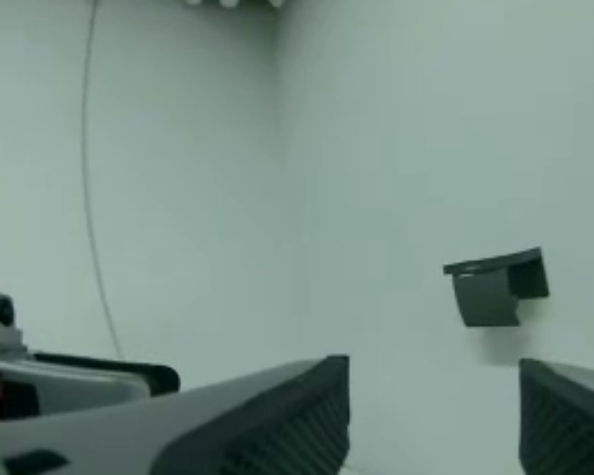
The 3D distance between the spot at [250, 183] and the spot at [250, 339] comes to 0.66 m.
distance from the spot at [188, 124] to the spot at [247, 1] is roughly 0.88 m
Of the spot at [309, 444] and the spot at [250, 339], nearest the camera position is the spot at [309, 444].
